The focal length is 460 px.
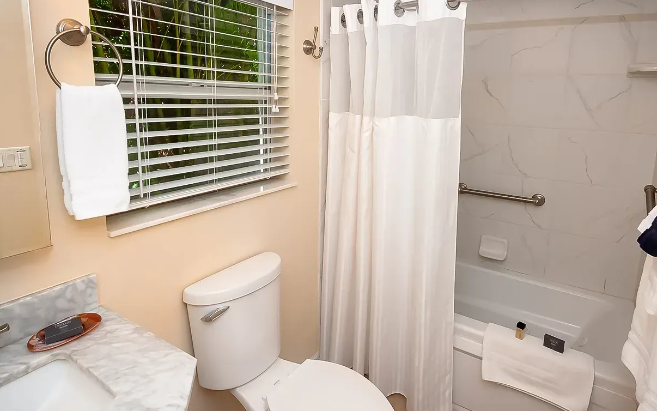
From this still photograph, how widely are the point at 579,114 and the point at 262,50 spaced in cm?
167

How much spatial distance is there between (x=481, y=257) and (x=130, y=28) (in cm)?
228

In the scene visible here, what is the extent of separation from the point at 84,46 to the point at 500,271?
2430mm

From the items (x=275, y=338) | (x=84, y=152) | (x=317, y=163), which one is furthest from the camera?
(x=317, y=163)

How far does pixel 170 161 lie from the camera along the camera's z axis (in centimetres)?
156

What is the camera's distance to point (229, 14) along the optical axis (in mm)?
1756

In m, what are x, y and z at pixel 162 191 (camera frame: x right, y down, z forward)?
(-0.57, -0.05, 1.62)

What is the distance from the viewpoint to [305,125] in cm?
212

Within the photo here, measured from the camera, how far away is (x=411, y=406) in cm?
215

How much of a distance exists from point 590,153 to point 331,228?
1433 mm

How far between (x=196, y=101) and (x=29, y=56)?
0.64m

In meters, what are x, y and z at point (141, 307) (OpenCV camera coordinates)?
(-0.60, 0.33, 1.48)

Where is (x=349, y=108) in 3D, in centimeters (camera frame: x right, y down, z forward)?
(10, -44, 213)

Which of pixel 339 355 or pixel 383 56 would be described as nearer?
pixel 383 56

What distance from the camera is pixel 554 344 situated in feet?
6.11

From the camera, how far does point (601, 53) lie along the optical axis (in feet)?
7.47

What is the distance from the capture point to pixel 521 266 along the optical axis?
2.70 m

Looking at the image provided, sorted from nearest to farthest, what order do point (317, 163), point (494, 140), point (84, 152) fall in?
point (84, 152) → point (317, 163) → point (494, 140)

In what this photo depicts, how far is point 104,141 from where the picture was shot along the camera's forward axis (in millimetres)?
1237

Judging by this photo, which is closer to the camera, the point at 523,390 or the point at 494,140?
the point at 523,390

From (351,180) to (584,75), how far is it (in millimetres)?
1363

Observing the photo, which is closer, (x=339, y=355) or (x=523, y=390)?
(x=523, y=390)

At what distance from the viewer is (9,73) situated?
42.3 inches
